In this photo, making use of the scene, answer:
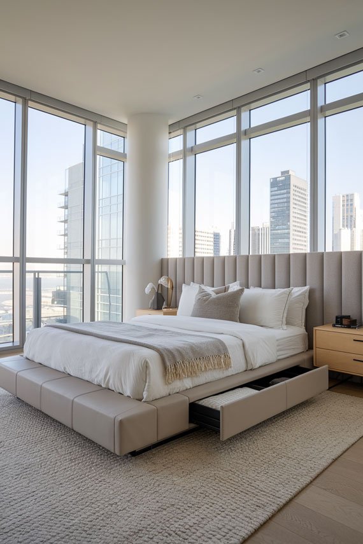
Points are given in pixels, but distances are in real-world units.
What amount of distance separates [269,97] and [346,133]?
1.15 metres

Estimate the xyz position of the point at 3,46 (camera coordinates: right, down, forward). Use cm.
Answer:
(-185, -235, 405)

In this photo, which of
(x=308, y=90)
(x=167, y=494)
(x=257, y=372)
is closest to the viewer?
(x=167, y=494)

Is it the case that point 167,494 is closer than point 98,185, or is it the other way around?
point 167,494

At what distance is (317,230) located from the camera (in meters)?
4.43

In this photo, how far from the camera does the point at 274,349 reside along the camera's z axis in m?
3.38

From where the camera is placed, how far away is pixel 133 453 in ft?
7.38

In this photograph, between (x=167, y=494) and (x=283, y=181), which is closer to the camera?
(x=167, y=494)

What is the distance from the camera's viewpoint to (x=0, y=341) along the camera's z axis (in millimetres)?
4922

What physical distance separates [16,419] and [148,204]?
3.66 m

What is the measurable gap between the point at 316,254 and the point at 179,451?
2569mm

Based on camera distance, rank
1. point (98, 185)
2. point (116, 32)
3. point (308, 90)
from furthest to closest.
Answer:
point (98, 185) → point (308, 90) → point (116, 32)

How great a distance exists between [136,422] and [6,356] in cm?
324

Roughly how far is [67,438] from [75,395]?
1.04 feet

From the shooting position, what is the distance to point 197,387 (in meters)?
2.61

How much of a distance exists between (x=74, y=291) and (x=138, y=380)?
3.58 meters

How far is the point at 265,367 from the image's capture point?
3.20 meters

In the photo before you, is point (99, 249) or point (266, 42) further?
point (99, 249)

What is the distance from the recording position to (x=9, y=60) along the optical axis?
170 inches

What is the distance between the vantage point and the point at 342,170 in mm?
4363

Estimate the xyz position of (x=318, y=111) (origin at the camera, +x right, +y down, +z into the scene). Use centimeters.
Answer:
(157, -184, 446)

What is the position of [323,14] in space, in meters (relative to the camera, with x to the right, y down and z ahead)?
(1.29, -2.34, 3.54)

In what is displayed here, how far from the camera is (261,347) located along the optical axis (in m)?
3.24
